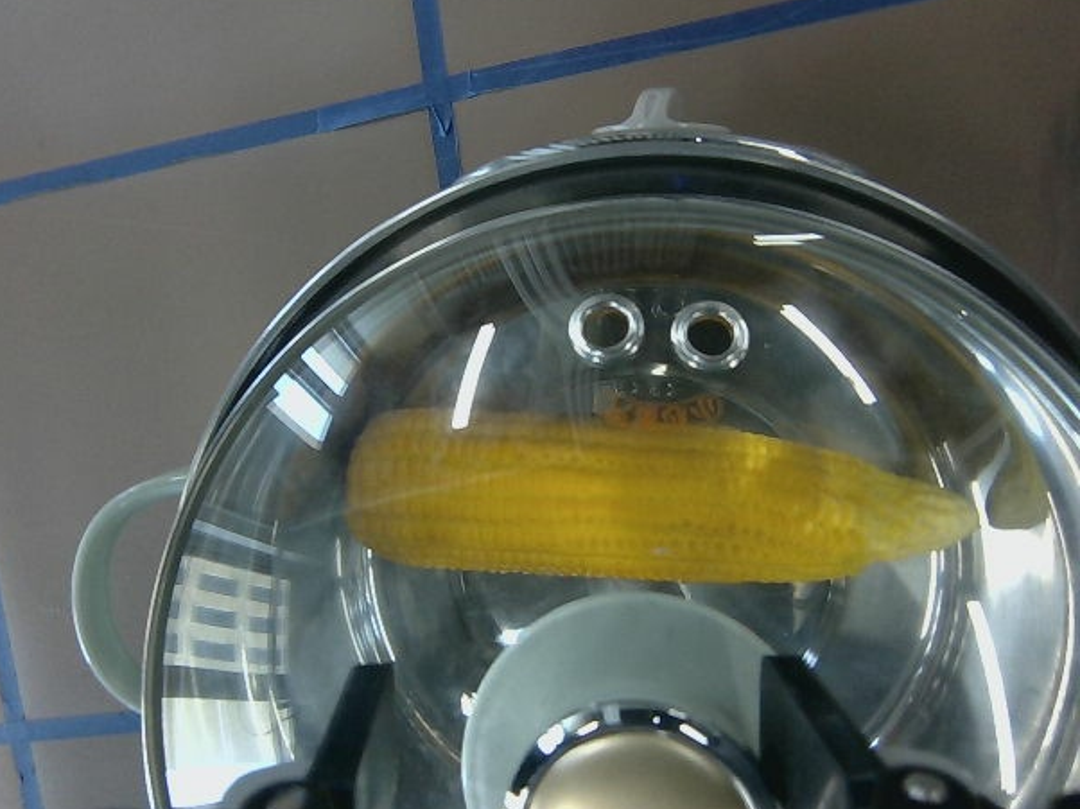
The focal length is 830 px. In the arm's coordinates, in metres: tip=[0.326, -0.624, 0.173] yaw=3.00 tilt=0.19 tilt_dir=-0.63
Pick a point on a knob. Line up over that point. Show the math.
Knob: pixel (632, 782)
Going straight down, the gripper lands at: (572, 695)
Gap right in the picture ≈ 0.012 m
Gap up in the picture ≈ -0.005 m
Picture right, in the arm's axes = (cos(yaw), sin(yaw)) = (cos(3.00), sin(3.00)) = (-0.990, 0.141)
Picture up, in the arm's axes = (-sin(yaw), cos(yaw)) = (-0.141, -0.990)
Move = gap right × picture right + gap up × picture up = 0.012 × (-0.990, 0.141) + (-0.005) × (-0.141, -0.990) = (-0.011, 0.007) m
Goal = tip + move = (0.326, -0.624) + (-0.011, 0.007) = (0.315, -0.617) m
Distance to move = √((-0.011)² + 0.007²) = 0.013 m
Lined up to begin with (within 0.02 m)? 0.013 < 0.02, so yes
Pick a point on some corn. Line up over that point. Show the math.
Corn: pixel (652, 497)
Going straight down, the gripper lands at: (572, 695)
Gap right in the picture ≈ 0.015 m
Gap up in the picture ≈ 0.028 m
Picture right, in the arm's axes = (cos(yaw), sin(yaw)) = (cos(3.00), sin(3.00)) = (-0.990, 0.141)
Picture up, in the arm's axes = (-sin(yaw), cos(yaw)) = (-0.141, -0.990)
Move = gap right × picture right + gap up × picture up = 0.015 × (-0.990, 0.141) + 0.028 × (-0.141, -0.990) = (-0.019, -0.026) m
Goal = tip + move = (0.326, -0.624) + (-0.019, -0.026) = (0.307, -0.650) m
Distance to move = √((-0.019)² + (-0.026)²) = 0.032 m
Lined up to begin with (within 0.02 m)? 0.032 ≥ 0.02, so no
